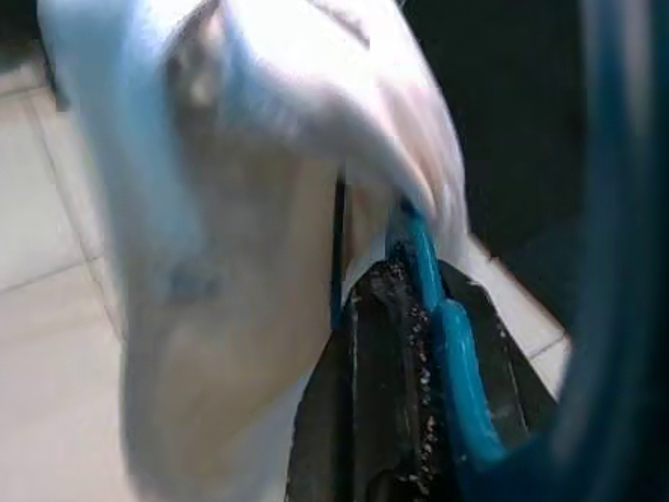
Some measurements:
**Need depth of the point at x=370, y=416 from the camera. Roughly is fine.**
About 3 in.

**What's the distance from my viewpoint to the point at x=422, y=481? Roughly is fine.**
About 3 in.

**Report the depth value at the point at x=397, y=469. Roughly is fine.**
Its depth is about 3 in.

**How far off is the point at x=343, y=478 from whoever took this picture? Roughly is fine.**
I'd say 3 in.

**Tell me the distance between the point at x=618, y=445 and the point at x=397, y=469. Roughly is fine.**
They're about 1 in apart.

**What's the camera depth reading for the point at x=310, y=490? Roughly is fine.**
About 3 in.

